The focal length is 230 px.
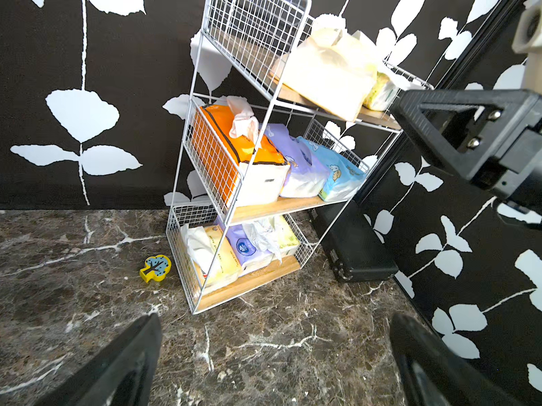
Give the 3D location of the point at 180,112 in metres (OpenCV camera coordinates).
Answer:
(-0.190, -0.178, 0.483)

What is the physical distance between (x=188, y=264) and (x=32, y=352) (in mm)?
226

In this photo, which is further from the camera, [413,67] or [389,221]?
[389,221]

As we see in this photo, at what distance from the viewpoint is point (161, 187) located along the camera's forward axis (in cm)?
59.3

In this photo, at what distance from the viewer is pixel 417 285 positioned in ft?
2.573

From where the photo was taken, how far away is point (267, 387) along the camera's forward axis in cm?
41.3

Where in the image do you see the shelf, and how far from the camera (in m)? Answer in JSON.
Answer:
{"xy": [203, 176], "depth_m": 0.363}

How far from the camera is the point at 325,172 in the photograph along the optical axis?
0.388m

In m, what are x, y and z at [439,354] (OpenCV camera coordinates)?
(0.051, 0.043, 0.068)

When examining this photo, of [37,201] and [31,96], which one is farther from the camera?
[37,201]

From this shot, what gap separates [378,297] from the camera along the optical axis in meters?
0.674

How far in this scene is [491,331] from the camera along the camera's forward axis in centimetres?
61.8

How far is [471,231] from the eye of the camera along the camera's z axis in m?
0.656

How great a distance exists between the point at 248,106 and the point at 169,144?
274 mm

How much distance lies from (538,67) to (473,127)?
71 mm

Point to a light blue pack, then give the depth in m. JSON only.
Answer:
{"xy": [336, 176], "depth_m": 0.421}

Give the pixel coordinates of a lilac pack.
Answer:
[294,165]

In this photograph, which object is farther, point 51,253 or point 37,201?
point 37,201

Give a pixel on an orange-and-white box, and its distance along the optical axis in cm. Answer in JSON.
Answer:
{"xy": [242, 155], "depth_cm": 29.7}

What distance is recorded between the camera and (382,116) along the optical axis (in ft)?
1.213

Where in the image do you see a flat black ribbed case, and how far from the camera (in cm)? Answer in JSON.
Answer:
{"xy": [354, 246], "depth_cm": 69.3}

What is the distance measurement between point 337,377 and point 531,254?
567 mm
